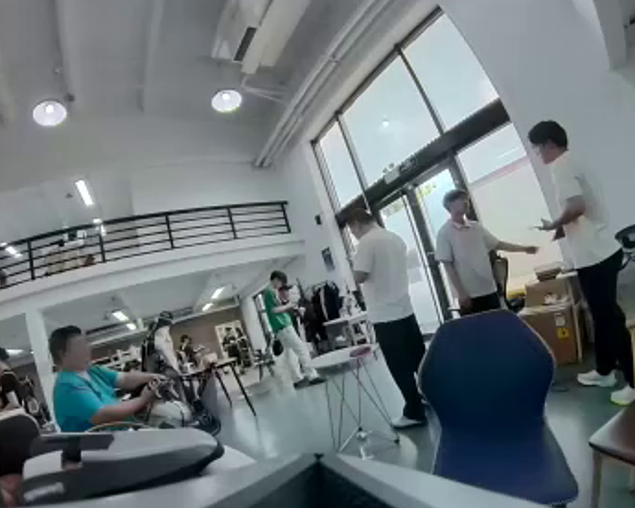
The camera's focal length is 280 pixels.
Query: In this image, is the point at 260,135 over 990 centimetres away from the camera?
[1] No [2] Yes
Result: 1
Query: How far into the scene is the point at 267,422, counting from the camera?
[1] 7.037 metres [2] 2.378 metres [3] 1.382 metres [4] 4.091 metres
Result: 2
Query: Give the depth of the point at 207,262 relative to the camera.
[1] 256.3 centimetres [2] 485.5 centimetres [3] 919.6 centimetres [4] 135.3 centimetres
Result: 2
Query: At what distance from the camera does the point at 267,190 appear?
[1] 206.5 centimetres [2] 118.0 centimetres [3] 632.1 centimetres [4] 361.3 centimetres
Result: 3
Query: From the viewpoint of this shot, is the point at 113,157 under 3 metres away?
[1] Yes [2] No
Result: 2
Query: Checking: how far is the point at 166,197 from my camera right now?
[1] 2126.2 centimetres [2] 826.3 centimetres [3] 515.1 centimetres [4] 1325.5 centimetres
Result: 3
